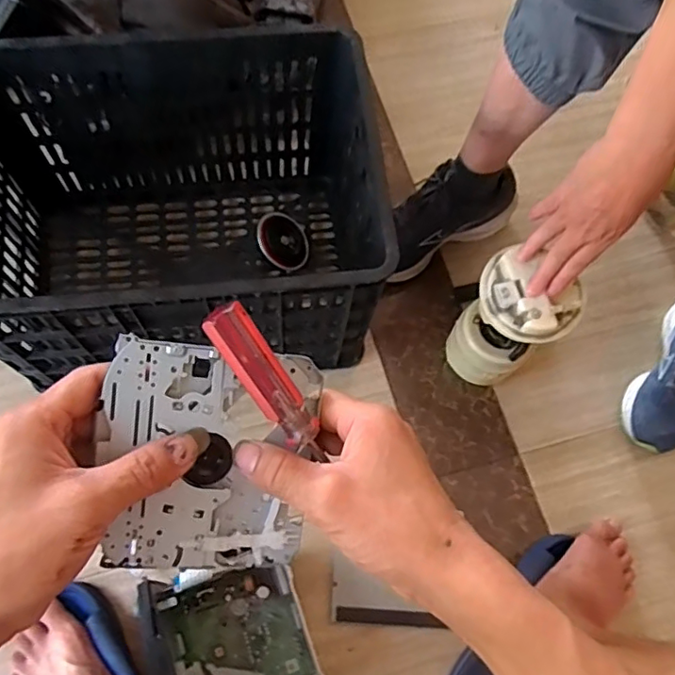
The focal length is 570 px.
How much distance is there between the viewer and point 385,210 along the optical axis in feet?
2.091

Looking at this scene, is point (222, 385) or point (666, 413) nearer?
point (222, 385)

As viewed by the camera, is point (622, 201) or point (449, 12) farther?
point (449, 12)

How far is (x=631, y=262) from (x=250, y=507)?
849 mm

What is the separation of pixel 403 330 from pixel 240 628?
478 millimetres

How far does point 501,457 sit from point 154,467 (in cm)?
64.3

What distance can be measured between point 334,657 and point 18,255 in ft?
2.236

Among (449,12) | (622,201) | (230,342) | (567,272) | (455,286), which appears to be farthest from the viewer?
(449,12)

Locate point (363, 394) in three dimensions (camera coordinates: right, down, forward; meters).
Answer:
(0.037, 0.090, 0.843)

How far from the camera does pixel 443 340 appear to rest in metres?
0.877

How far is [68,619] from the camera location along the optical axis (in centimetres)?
63.7

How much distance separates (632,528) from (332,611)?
434 millimetres

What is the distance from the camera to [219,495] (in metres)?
0.308

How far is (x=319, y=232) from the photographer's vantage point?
0.927 meters

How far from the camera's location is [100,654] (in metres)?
0.615

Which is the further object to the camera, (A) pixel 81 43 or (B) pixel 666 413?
(B) pixel 666 413

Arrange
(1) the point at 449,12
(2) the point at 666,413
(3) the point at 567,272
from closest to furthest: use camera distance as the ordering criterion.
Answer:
(3) the point at 567,272 → (2) the point at 666,413 → (1) the point at 449,12

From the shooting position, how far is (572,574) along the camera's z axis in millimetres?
681

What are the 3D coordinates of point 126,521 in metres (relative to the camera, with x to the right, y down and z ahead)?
(-0.113, 0.100, 0.294)

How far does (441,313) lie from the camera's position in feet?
2.943

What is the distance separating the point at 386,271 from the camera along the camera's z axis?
60.5 cm

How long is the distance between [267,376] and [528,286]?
0.439 m

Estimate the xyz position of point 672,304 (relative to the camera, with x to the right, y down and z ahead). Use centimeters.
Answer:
(51.7, -4.4, 91.7)
